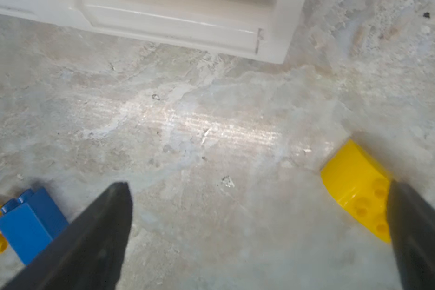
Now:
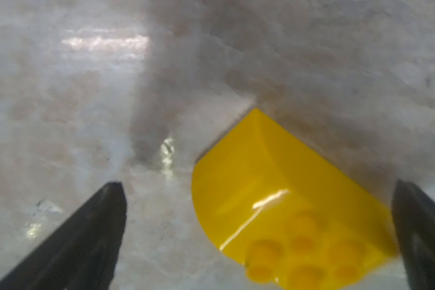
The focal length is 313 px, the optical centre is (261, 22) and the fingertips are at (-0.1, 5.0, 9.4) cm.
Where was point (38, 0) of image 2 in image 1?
[276, 76]
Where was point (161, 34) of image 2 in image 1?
[321, 98]
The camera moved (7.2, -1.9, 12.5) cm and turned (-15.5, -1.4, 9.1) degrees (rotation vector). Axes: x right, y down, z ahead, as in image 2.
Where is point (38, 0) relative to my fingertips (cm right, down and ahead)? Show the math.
Match in image 1: (276, 76)
Lens distortion: small
Without the rotation = (276, 76) rotated by (15.5, 1.4, -9.1) degrees = (285, -13)
Parallax in x = 285 - 38 = 247 px
Pixels from centre = 285 - 261 = 24 px
Depth = (focal length * move right - pixels from centre * move ahead) / parallax = (313 * 7.2 - 24 * 12.5) / 247 = (2253.6 - 300) / 247 = 1953.6 / 247 = 7.9 cm
Right of the camera = (x - centre x) * depth / focal length = (38 - 261) * 7.9 / 313 = -5.6 cm
Down from the camera = (y - centre y) * depth / focal length = (0 - 22) * 7.9 / 313 = -0.6 cm
Offset = (right, down, depth) - fingertips = (-5.6, -0.6, 7.9) - (-0.1, 5.0, 9.4) = (-5.5, -5.6, -1.5) cm
Between the fingers? no
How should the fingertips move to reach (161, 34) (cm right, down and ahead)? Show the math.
Match in image 1: (321, 98)
Lens distortion: small
Without the rotation = (321, 98) rotated by (15.5, 1.4, -9.1) degrees = (332, 2)
Parallax in x = 332 - 161 = 171 px
Pixels from centre = 332 - 261 = 71 px
Depth = (focal length * move right - pixels from centre * move ahead) / parallax = (313 * 7.2 - 71 * 12.5) / 171 = (2253.6 - 887.5) / 171 = 1366.1 / 171 = 8.0 cm
Right of the camera = (x - centre x) * depth / focal length = (161 - 261) * 8.0 / 313 = -2.6 cm
Down from the camera = (y - centre y) * depth / focal length = (34 - 22) * 8.0 / 313 = 0.3 cm
Offset = (right, down, depth) - fingertips = (-2.6, 0.3, 8.0) - (-0.1, 5.0, 9.4) = (-2.5, -4.7, -1.4) cm
Between the fingers? no
